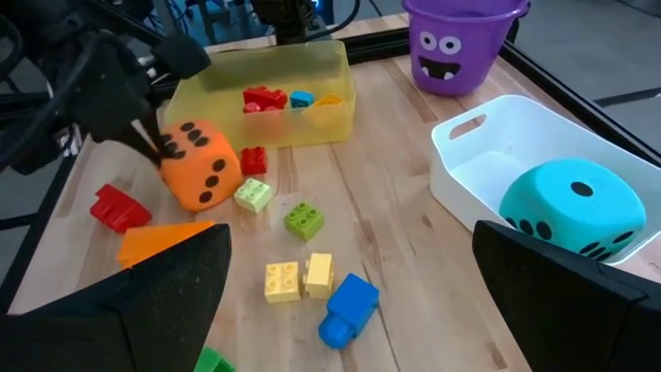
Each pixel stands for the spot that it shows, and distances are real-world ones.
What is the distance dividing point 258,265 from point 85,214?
0.247 metres

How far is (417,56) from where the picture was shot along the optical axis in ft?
1.653

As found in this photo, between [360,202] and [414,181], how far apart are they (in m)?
0.074

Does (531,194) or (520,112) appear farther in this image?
(520,112)

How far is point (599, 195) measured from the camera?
27.6cm

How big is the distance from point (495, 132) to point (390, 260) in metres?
0.214

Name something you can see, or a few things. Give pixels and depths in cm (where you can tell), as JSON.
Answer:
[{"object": "blue block", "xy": [301, 100]}, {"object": "green block", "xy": [303, 218], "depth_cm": 36.5}, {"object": "yellow tray", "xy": [258, 118], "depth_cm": 43.2}, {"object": "orange foam die", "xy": [199, 164], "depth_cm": 36.8}]

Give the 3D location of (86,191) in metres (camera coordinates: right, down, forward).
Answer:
(-0.328, 0.011, 0.448)

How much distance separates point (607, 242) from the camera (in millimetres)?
266

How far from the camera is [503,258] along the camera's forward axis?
92 millimetres

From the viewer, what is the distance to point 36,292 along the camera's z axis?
0.349m

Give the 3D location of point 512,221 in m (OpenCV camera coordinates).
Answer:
(0.177, 0.037, 0.323)

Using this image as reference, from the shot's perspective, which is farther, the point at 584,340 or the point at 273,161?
the point at 273,161

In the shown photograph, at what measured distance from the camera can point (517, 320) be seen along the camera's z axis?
0.088 metres

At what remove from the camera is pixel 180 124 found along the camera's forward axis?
15.52 inches

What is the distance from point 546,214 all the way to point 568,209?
1.6 cm

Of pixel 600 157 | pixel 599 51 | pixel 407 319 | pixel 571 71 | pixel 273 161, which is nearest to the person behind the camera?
pixel 407 319

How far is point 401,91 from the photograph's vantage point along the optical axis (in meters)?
0.555
